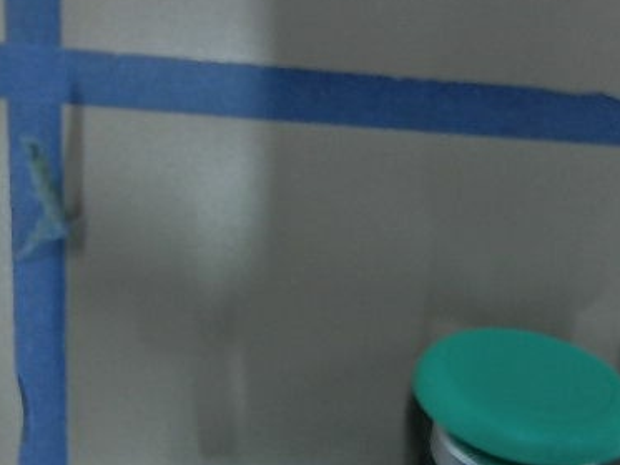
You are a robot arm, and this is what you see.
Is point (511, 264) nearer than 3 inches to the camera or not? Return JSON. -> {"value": false}
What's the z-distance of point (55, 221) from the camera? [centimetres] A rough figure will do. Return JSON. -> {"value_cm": 16}
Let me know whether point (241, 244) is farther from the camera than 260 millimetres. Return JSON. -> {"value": false}
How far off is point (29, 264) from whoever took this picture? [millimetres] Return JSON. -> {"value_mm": 157}
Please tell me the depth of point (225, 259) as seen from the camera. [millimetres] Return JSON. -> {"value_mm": 157}
